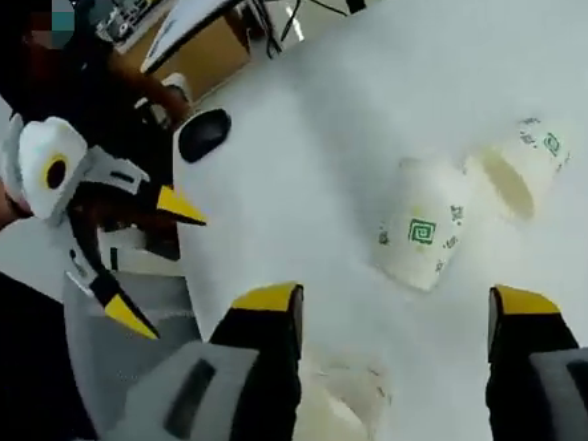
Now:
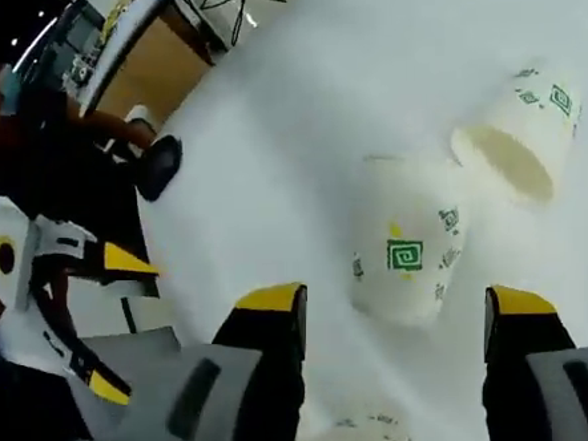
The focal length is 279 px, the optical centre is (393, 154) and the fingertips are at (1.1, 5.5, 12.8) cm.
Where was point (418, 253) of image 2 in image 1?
[431, 232]
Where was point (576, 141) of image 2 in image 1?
[560, 177]
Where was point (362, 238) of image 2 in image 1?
[391, 215]
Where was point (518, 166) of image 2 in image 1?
[510, 188]
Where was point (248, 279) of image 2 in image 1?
[277, 243]
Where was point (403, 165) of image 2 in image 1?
[428, 167]
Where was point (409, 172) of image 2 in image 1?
[432, 172]
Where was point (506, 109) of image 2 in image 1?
[509, 144]
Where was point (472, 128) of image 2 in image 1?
[483, 153]
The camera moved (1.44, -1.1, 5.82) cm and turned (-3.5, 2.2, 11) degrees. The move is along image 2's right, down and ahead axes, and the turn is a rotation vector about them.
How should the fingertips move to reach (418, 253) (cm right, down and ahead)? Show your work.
In image 1: (431, 232)
Lens distortion: small
Corrected for the turn = (431, 232) rotated by (3.5, -2.2, -11) degrees = (432, 206)
Disparity in y = 206 - 253 = -47 px
Pixels from centre = 206 - 154 = 52 px
Depth = (focal length * move down - pixels from centre * move ahead) / disparity = (279 * (-1.1) - 52 * 5.82) / (-47) = (-306.9 - 302.64) / (-47) = -609.54 / (-47) = 13.0 cm
Right of the camera ≈ 1.2 cm
Down from the camera ≈ 4.9 cm
Offset = (right, down, depth) - fingertips = (1.2, 4.9, 13.0) - (1.1, 5.5, 12.8) = (0.1, -0.6, 0.2) cm
Between the fingers? yes
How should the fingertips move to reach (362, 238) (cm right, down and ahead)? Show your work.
In image 1: (391, 215)
Lens distortion: small
Corrected for the turn = (391, 215) rotated by (3.5, -2.2, -11) degrees = (390, 198)
Disparity in y = 198 - 238 = -40 px
Pixels from centre = 198 - 154 = 44 px
Depth = (focal length * move down - pixels from centre * move ahead) / disparity = (279 * (-1.1) - 44 * 5.82) / (-40) = (-306.9 - 256.08) / (-40) = -562.98 / (-40) = 14.1 cm
Right of the camera ≈ -1.6 cm
Down from the camera ≈ 4.4 cm
Offset = (right, down, depth) - fingertips = (-1.6, 4.4, 14.1) - (1.1, 5.5, 12.8) = (-2.7, -1.1, 1.3) cm
Between the fingers? maybe
